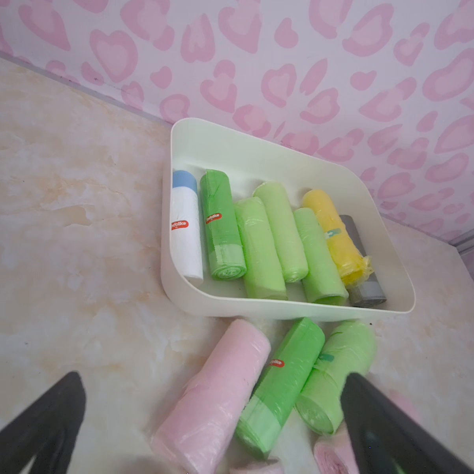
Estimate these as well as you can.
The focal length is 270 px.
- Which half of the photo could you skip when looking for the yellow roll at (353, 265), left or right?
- Left
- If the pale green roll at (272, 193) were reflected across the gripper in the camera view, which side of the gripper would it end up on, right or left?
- Left
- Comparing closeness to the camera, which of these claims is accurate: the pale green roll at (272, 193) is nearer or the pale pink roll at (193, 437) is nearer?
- The pale pink roll is nearer
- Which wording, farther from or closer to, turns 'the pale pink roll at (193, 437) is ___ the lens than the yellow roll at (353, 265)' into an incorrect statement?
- Farther from
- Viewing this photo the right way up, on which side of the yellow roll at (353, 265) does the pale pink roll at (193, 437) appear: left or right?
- Left
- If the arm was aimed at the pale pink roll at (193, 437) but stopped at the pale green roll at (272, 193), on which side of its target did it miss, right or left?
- Right
